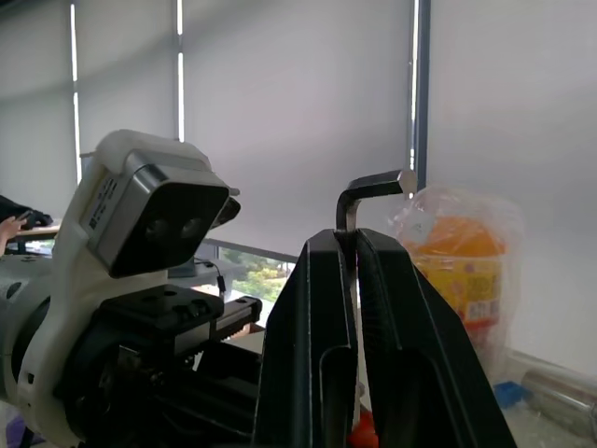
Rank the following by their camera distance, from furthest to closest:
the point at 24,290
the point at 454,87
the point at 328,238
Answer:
the point at 454,87 > the point at 24,290 > the point at 328,238

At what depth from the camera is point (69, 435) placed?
0.125 meters

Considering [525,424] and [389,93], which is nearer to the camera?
[525,424]

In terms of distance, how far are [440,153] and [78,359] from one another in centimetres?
82.0

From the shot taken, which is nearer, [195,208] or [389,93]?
[195,208]

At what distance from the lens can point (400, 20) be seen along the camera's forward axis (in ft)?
2.778

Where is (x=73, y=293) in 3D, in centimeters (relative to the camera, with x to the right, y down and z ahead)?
(-7.6, 2.3, 12.2)

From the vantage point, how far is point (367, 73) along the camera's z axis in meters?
0.902

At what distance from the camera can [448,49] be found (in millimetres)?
787

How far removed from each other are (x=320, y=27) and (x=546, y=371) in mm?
917

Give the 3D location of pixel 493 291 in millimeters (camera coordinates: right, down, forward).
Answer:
(262, 90, 488)

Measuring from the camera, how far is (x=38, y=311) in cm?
13.7

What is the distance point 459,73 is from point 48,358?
0.864 m

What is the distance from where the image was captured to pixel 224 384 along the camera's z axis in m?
0.120

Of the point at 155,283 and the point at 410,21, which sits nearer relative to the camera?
the point at 155,283

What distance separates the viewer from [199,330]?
13.8 cm

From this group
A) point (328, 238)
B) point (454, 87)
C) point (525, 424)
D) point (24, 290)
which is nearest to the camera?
point (328, 238)

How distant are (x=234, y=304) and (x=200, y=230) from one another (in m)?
0.053

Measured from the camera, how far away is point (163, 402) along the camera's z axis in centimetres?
11.4

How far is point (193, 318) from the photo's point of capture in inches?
5.36

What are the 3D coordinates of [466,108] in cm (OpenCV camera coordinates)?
(35.8, -24.5, 77.2)

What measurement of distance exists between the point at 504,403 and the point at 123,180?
50.3cm

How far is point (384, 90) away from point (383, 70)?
4.7 centimetres
